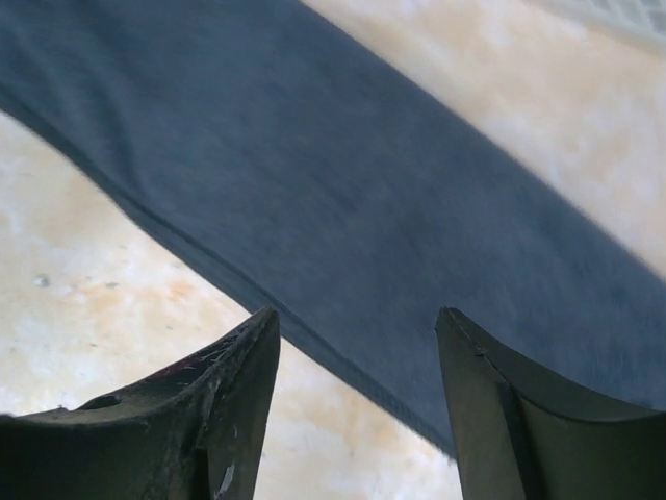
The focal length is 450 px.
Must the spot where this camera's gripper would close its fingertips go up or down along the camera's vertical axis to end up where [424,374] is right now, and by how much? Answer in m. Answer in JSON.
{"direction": "down", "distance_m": 0.046}

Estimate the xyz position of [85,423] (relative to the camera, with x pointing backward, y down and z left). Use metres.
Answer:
(-0.048, 0.018, 0.025)

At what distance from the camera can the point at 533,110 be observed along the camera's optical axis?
22.6cm

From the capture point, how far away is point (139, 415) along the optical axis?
66 millimetres

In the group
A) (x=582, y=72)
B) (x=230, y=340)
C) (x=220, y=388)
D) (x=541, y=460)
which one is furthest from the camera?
(x=582, y=72)

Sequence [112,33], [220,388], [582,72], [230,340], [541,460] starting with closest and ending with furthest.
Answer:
1. [541,460]
2. [220,388]
3. [230,340]
4. [582,72]
5. [112,33]

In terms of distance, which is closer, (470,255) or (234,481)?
(234,481)

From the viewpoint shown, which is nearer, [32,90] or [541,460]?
[541,460]

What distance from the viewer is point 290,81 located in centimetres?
24.5

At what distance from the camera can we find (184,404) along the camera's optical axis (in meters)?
0.075

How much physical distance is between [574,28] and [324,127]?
13.9 cm

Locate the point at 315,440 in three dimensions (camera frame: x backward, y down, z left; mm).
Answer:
(-254, 107, 9)

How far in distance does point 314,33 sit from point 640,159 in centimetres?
18.3

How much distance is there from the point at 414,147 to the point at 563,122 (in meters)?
0.078

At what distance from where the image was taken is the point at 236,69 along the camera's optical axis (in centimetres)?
25.0

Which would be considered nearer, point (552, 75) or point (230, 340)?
point (230, 340)

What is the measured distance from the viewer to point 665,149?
216 mm

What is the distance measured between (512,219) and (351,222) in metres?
0.086

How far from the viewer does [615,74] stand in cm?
21.8

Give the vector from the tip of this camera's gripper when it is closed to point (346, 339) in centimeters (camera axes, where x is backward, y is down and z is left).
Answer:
(-9.7, 2.7, 0.2)

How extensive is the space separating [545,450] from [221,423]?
0.060 metres

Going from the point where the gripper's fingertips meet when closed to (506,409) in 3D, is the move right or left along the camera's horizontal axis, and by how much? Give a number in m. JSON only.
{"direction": "right", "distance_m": 0.021}

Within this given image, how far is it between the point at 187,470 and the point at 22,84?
0.924ft

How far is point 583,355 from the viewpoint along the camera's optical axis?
22.7 centimetres

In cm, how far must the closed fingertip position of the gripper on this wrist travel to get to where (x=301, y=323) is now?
10.5

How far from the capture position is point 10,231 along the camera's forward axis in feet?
0.915

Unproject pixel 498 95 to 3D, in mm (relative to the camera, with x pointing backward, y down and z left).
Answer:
(-228, -81, -87)
